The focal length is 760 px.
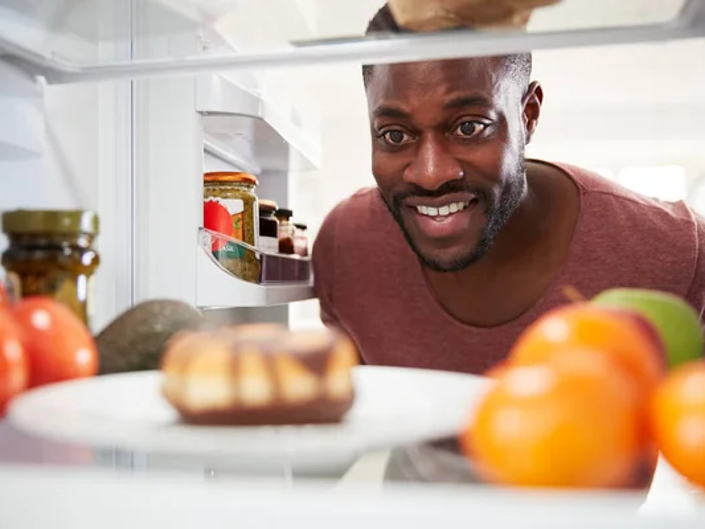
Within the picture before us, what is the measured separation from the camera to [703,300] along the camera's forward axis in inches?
57.9

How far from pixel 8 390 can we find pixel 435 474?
30 cm

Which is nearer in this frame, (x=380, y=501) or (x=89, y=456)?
(x=380, y=501)

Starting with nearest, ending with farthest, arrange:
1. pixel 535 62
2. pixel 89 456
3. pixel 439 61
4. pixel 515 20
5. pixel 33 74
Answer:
pixel 89 456 < pixel 515 20 < pixel 33 74 < pixel 439 61 < pixel 535 62

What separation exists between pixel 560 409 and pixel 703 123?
4882 millimetres

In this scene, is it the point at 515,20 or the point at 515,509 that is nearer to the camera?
the point at 515,509

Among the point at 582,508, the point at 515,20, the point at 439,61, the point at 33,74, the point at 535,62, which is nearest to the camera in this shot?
the point at 582,508

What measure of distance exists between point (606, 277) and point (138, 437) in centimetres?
127

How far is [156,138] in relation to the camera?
3.70 feet

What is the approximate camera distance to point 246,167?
1.70m

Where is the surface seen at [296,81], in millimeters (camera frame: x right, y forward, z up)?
(-292, 4005, 964)

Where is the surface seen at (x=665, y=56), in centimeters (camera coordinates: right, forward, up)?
(161, 388, 107)

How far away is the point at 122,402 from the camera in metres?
0.54

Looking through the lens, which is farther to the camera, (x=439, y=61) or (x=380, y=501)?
(x=439, y=61)

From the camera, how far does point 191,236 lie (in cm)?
113

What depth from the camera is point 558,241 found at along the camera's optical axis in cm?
158

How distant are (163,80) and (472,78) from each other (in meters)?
0.53

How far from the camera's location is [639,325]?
18.0 inches

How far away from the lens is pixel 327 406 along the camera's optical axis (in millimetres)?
472

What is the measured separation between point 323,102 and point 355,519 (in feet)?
13.3

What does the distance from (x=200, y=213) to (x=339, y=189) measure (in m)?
3.55

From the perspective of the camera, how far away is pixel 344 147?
15.3 feet

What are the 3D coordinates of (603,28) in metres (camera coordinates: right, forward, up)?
(0.23, 0.70, 0.22)
